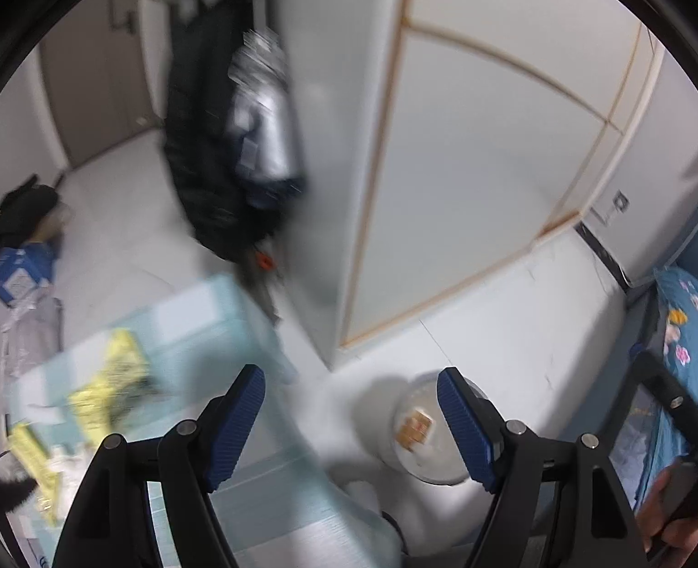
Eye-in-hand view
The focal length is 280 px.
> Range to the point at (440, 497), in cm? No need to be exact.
52
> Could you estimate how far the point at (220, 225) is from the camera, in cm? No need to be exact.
37
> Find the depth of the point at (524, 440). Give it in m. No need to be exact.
0.06
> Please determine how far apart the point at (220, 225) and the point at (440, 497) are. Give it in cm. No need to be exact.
74
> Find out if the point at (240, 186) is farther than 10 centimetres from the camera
yes
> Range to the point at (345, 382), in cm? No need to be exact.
68
